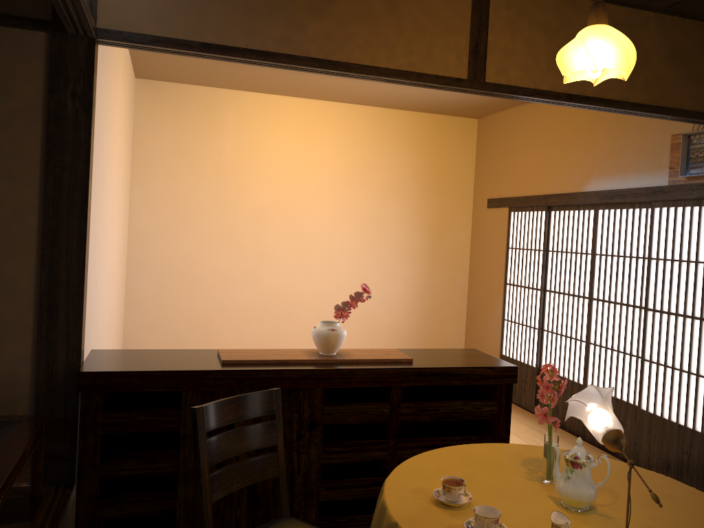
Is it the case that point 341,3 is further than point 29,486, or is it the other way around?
point 341,3

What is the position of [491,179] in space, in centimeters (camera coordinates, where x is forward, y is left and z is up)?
(681, -156, 75)

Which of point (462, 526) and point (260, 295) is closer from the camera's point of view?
point (462, 526)

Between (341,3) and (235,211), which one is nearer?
(341,3)

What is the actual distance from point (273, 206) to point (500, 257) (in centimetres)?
251

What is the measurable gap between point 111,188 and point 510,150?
409 cm

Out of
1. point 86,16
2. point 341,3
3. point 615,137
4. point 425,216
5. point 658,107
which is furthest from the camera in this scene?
point 425,216

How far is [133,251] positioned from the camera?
6.14m

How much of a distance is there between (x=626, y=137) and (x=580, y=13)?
170 cm

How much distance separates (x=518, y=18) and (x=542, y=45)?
199mm

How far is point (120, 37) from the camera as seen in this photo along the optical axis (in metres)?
2.74

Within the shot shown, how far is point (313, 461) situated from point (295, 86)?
4.07 meters

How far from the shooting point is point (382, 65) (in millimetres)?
3112

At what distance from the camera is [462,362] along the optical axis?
330 cm

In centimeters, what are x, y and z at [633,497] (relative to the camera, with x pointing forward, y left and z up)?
(232, -107, -96)

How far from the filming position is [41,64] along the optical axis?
2668 mm

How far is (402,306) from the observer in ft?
23.0

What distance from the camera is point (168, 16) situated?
2.80 meters

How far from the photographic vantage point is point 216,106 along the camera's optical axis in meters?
6.32

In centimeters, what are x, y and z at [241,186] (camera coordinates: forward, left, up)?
(642, 116, 63)

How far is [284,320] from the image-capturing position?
6614 millimetres

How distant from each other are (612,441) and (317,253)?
5021 millimetres

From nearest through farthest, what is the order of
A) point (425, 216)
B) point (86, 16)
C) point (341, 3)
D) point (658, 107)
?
point (86, 16), point (341, 3), point (658, 107), point (425, 216)
